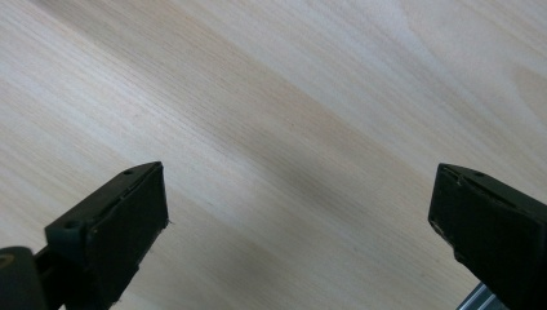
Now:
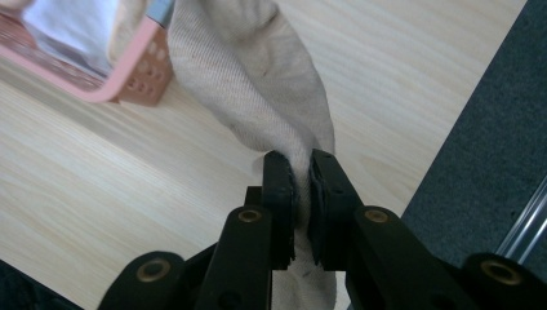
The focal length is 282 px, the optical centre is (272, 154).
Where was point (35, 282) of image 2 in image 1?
out of view
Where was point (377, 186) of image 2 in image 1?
[535, 132]
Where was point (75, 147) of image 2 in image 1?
out of view
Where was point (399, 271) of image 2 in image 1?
on the gripper
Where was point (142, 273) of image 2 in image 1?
on the gripper
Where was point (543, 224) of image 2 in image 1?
out of view
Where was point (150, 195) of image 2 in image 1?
[125, 119]
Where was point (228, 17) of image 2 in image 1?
out of view
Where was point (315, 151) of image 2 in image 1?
on the gripper
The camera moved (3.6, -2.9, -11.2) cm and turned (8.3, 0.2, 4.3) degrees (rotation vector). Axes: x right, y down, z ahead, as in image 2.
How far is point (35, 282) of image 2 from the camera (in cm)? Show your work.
Same point in image 1: out of view, so can't triangulate
Estimated depth ≈ 27.4 cm
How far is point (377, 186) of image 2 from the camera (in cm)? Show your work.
Same point in image 1: (535, 132)
Lens distortion: small
With the camera's turn undone = (535, 132) rotated by (-8.3, -0.2, -4.3) degrees = (531, 153)
Disparity in x = 531 − 377 = 154 px
Pixels from centre = 531 − 272 = 259 px
Depth = (focal length × move right − pixels from centre × move ahead) ÷ disparity = (282 × 3.6 − 259 × (-11.2)) ÷ 154 = (1015.2 − (-2900.8)) ÷ 154 = 3916 ÷ 154 = 25.4 cm
